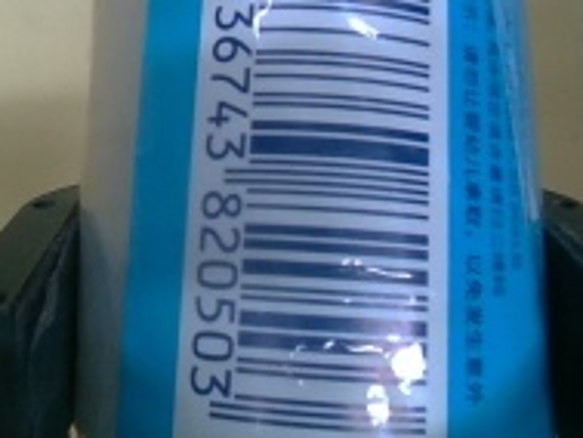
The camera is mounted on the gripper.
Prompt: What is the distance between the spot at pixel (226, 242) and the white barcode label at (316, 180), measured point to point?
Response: Around 1.1 cm.

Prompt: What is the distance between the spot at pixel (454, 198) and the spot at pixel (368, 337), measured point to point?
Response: Around 1.7 cm.

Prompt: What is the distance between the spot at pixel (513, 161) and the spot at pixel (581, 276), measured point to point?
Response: Around 1.7 cm.

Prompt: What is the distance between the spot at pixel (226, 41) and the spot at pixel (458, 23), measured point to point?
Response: Around 2.5 cm.

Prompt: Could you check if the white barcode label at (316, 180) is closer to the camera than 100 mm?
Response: Yes

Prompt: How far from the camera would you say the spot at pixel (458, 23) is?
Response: Around 7.3 cm.

